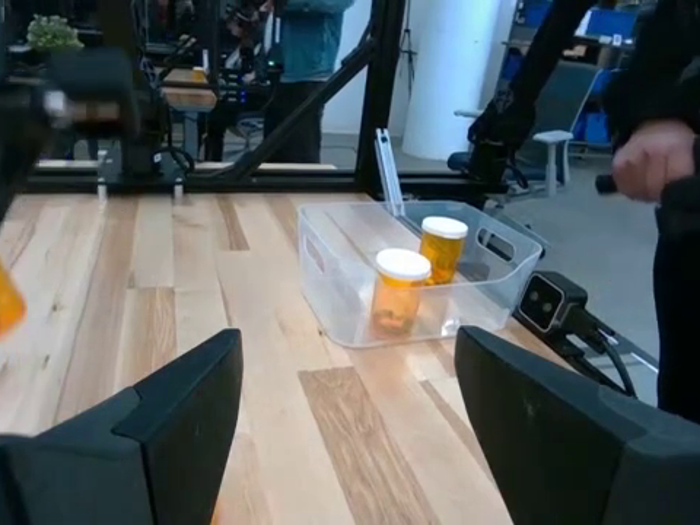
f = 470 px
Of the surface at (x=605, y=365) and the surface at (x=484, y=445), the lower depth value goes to the surface at (x=484, y=445).
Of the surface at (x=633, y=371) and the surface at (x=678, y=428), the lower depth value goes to the surface at (x=678, y=428).
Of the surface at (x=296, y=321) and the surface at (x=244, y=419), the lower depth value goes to the surface at (x=244, y=419).
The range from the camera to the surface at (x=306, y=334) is 41 cm.
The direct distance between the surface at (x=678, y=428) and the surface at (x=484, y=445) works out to 4 cm.
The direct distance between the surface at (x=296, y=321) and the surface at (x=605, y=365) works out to 27 cm.
